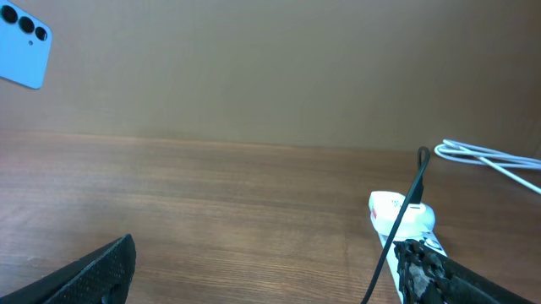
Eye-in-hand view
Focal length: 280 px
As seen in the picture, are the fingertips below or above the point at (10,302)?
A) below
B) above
B
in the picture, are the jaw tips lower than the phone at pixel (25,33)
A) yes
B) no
A
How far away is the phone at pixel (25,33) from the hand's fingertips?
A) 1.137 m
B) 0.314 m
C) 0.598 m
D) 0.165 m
B
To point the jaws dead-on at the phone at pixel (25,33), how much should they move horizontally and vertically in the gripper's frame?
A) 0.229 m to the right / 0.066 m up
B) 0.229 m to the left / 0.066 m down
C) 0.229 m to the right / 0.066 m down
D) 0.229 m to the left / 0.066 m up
D
